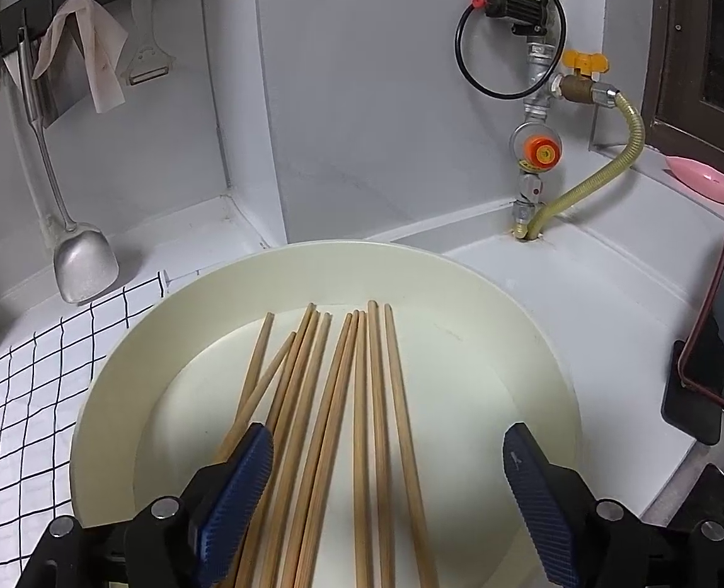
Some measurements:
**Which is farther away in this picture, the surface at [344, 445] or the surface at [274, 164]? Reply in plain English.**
It's the surface at [274, 164].

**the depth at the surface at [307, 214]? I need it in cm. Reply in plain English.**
Somewhere near 33.5 cm.

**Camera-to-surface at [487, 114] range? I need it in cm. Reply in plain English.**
It's about 36.4 cm away.

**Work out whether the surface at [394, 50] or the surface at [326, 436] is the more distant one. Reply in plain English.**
The surface at [394, 50], by depth.

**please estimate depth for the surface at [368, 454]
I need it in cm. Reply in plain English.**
It's 21.6 cm away.

